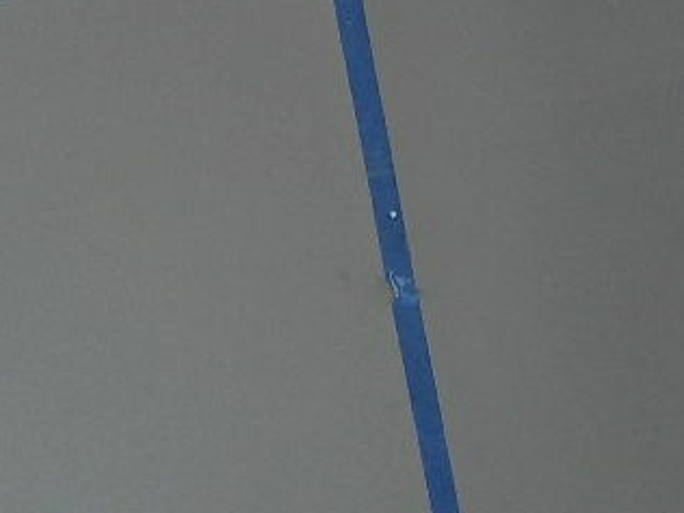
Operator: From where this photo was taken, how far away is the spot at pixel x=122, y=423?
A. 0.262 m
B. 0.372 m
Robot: B.
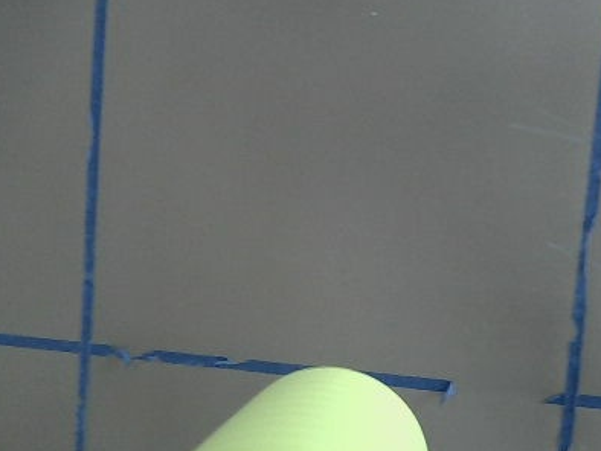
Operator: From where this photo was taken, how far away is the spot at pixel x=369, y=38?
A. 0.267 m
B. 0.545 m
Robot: B.
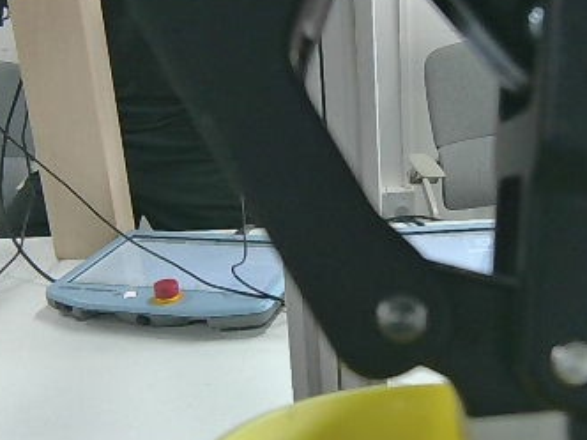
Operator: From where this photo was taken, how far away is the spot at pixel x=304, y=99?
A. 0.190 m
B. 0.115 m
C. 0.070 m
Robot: B.
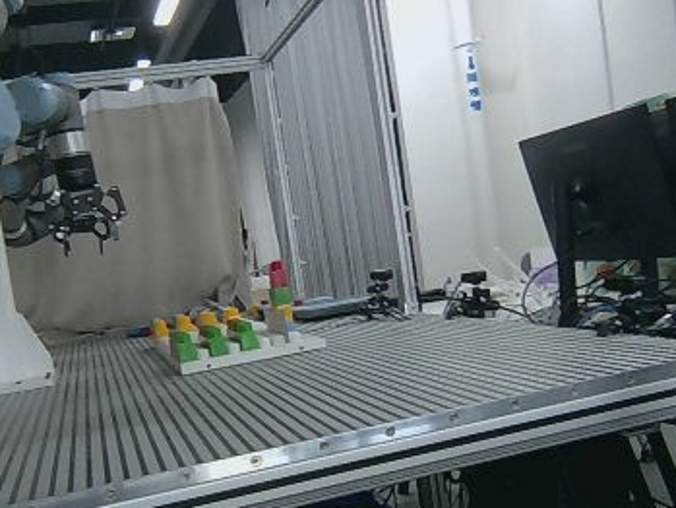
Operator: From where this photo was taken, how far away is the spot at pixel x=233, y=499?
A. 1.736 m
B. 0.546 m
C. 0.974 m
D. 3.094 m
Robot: C.
